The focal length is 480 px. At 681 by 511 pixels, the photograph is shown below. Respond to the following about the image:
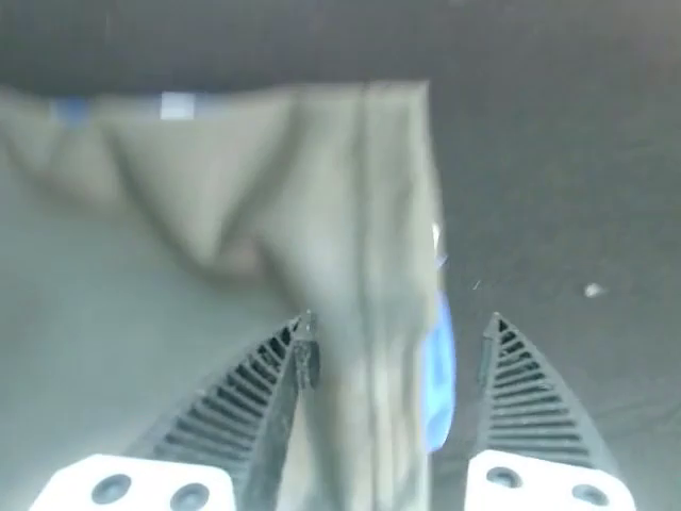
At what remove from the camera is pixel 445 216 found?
0.269m

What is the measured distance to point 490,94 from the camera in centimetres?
29.2

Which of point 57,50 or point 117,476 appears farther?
point 57,50

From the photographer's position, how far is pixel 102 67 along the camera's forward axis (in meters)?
0.245

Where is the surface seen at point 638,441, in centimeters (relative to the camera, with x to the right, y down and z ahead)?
(15.5, 10.2, 26.5)

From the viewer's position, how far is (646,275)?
28.9cm

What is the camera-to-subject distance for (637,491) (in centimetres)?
25.8

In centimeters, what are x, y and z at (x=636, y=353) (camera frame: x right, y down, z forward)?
(16.1, 5.6, 27.7)

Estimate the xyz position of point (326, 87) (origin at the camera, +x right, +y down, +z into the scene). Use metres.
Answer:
(-0.017, -0.094, 0.270)

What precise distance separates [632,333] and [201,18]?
0.299m

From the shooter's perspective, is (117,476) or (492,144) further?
(492,144)

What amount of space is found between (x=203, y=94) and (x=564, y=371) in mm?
245

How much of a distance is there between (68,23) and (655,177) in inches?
13.72

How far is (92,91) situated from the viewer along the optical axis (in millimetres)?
241

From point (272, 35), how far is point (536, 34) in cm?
16.9

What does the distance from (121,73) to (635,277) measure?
30.8 centimetres

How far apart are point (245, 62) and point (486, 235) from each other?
0.164 m

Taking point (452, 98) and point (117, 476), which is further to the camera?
point (452, 98)

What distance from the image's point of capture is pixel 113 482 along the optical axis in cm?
6.3

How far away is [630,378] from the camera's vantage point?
27.2 cm

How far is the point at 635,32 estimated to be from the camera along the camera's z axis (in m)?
0.329
